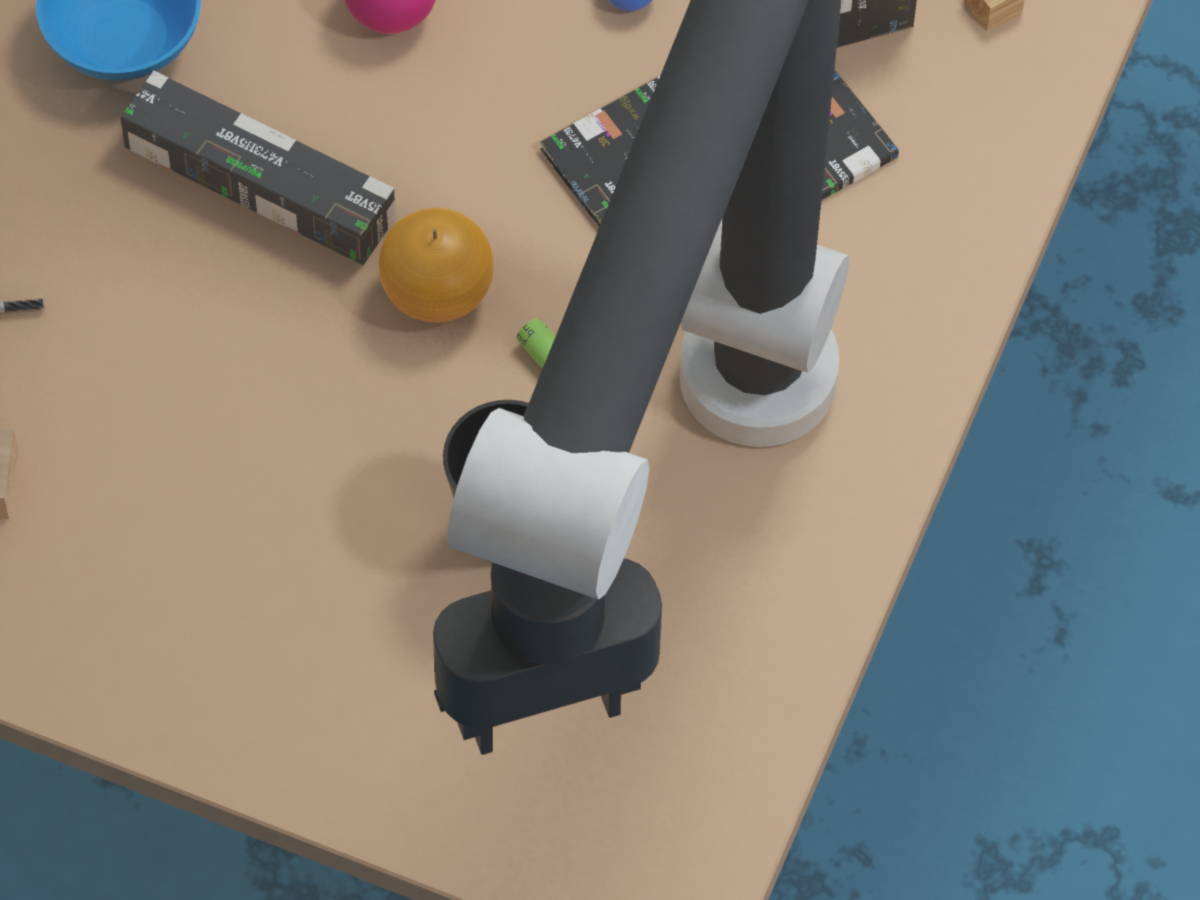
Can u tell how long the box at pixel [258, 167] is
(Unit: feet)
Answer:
About 0.6 feet, I think.
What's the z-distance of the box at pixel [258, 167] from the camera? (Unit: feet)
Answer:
I'd estimate 10.2 feet.
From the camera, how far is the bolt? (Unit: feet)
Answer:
Around 10.1 feet.
